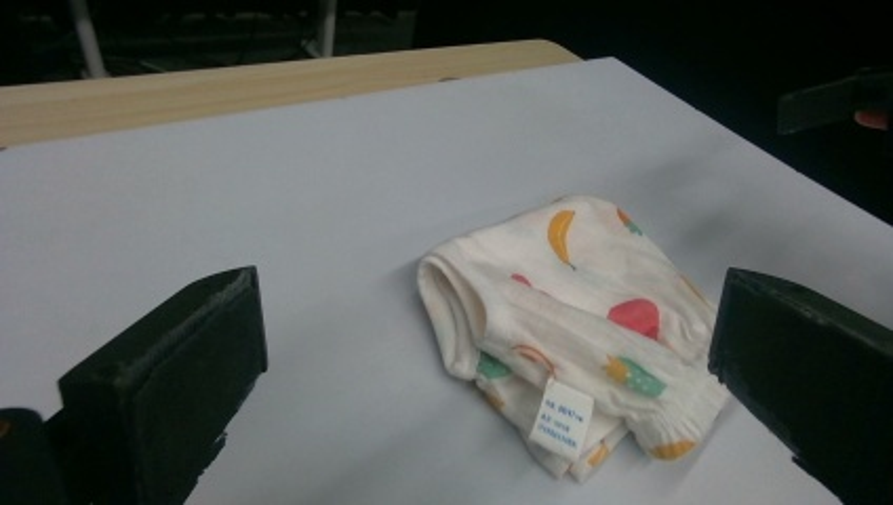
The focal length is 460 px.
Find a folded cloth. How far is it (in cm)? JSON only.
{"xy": [569, 325], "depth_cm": 20.3}
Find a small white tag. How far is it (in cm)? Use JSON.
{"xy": [559, 417], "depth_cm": 18.0}
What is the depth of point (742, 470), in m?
0.21
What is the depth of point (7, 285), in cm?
18.4
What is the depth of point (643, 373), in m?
0.20
